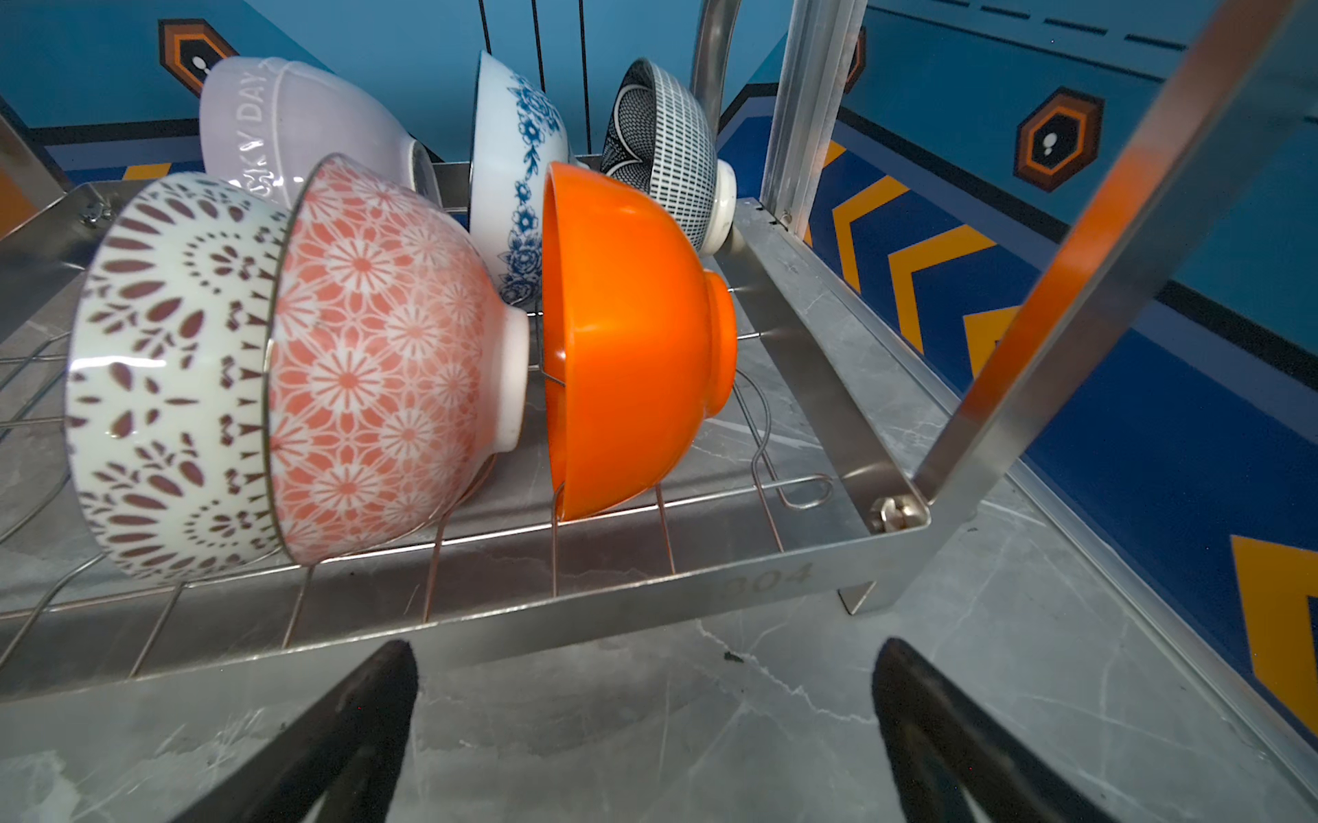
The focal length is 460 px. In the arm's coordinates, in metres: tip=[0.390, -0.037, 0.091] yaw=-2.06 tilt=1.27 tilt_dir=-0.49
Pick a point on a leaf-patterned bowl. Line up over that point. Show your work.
Leaf-patterned bowl: pixel (171, 324)
Going straight down, the gripper lands at: (643, 758)
Error right in the image ≈ -0.105 m
Error up in the image ≈ 0.048 m
Image right, in the arm's axes = (cos(yaw), sin(yaw)) = (cos(-2.06), sin(-2.06)) = (-0.470, -0.883)
Image up, in the arm's axes = (-sin(yaw), cos(yaw)) = (0.883, -0.470)
Move = error right * image right + error up * image up = -0.105 * (-0.470, -0.883) + 0.048 * (0.883, -0.470) = (0.092, 0.070) m
Target = tip + move = (0.390, -0.037) + (0.092, 0.070) = (0.482, 0.033) m
Distance to move = sqrt(0.092^2 + 0.070^2) = 0.116 m
Lined up before the move (within 0.02 m)? 0.116 >= 0.02, so no
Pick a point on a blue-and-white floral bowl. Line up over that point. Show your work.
Blue-and-white floral bowl: pixel (519, 141)
Going straight down, the gripper lands at: (643, 758)
Error right in the image ≈ -0.055 m
Error up in the image ≈ 0.174 m
Image right, in the arm's axes = (cos(yaw), sin(yaw)) = (cos(-2.06), sin(-2.06)) = (-0.470, -0.883)
Image up, in the arm's axes = (-sin(yaw), cos(yaw)) = (0.883, -0.470)
Move = error right * image right + error up * image up = -0.055 * (-0.470, -0.883) + 0.174 * (0.883, -0.470) = (0.179, -0.033) m
Target = tip + move = (0.390, -0.037) + (0.179, -0.033) = (0.569, -0.070) m
Distance to move = sqrt(0.179^2 + (-0.033)^2) = 0.182 m
Lined up before the move (within 0.02 m)? 0.182 >= 0.02, so no
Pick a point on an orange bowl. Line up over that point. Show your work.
Orange bowl: pixel (638, 310)
Going straight down, the gripper lands at: (643, 758)
Error right in the image ≈ -0.003 m
Error up in the image ≈ 0.064 m
Image right, in the arm's axes = (cos(yaw), sin(yaw)) = (cos(-2.06), sin(-2.06)) = (-0.470, -0.883)
Image up, in the arm's axes = (-sin(yaw), cos(yaw)) = (0.883, -0.470)
Move = error right * image right + error up * image up = -0.003 * (-0.470, -0.883) + 0.064 * (0.883, -0.470) = (0.058, -0.027) m
Target = tip + move = (0.390, -0.037) + (0.058, -0.027) = (0.448, -0.064) m
Distance to move = sqrt(0.058^2 + (-0.027)^2) = 0.064 m
Lined up before the move (within 0.02 m)? 0.064 >= 0.02, so no
